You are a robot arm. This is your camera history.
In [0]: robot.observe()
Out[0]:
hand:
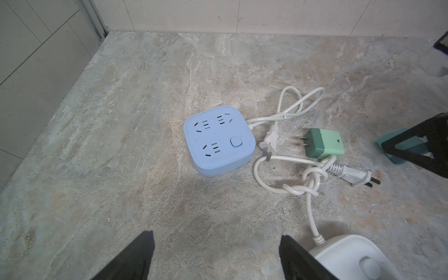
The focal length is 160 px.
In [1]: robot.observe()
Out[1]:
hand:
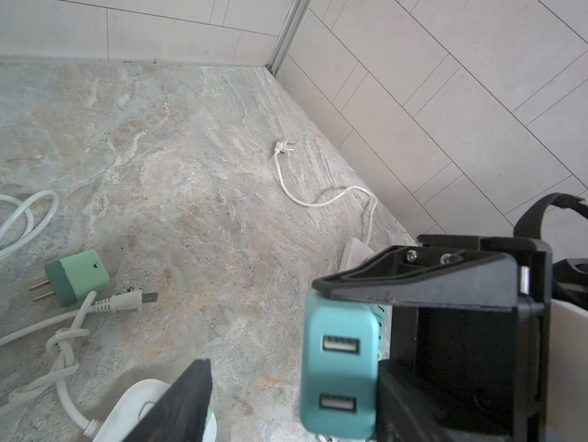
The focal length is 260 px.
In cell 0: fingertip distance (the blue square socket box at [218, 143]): 14.7 cm
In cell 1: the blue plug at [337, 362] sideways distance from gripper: 1.7 cm to the right
